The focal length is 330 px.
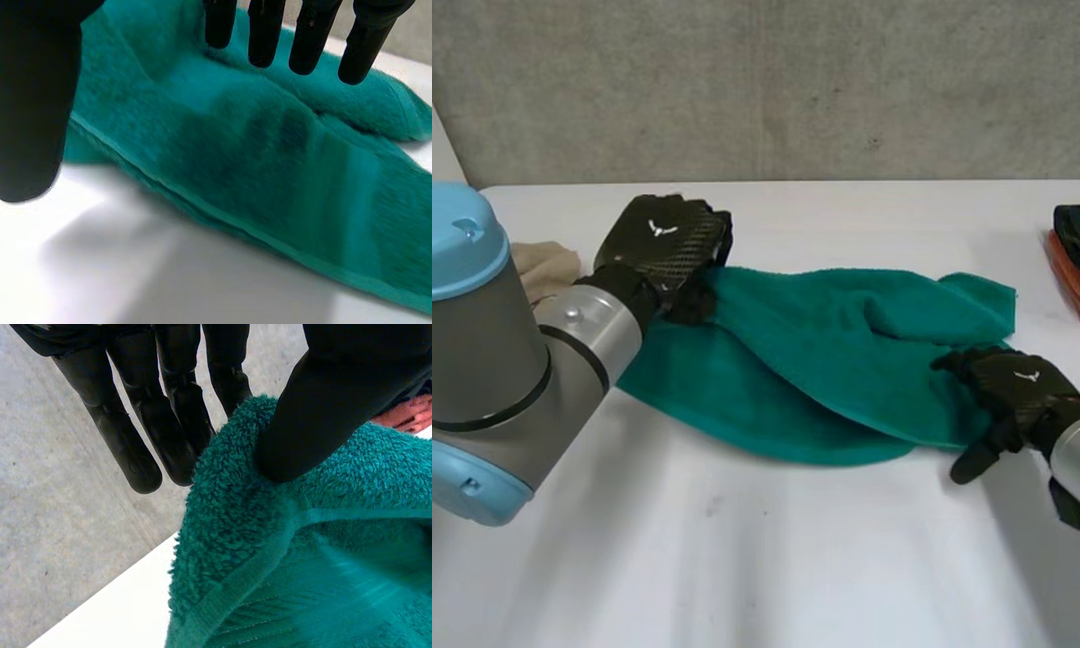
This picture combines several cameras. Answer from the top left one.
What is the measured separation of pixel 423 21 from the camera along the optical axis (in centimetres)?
57.1

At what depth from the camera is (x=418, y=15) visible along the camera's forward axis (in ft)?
1.872

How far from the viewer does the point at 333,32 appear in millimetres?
639

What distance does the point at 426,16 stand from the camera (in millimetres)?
567

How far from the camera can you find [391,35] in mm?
602

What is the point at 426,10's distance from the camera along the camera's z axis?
564 millimetres

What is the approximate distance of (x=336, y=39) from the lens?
637mm

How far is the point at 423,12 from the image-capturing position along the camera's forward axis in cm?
56.6
